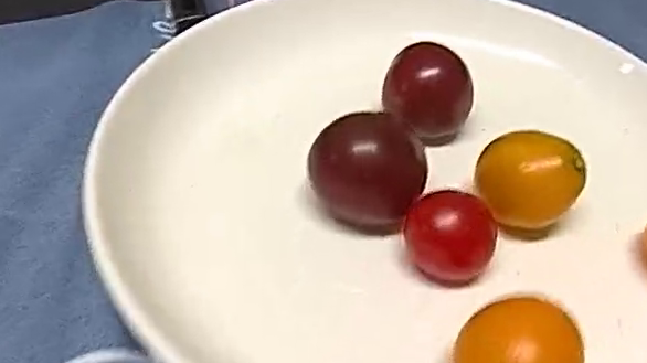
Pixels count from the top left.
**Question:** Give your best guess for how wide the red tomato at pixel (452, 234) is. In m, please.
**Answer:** Probably around 0.030 m.

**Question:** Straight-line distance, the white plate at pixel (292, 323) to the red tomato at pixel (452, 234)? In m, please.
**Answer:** Straight line: 0.059 m.

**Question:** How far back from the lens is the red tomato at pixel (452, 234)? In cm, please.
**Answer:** The camera is 21.4 cm from the red tomato at pixel (452, 234).

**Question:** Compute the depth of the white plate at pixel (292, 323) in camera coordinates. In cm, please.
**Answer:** Around 21.6 cm.

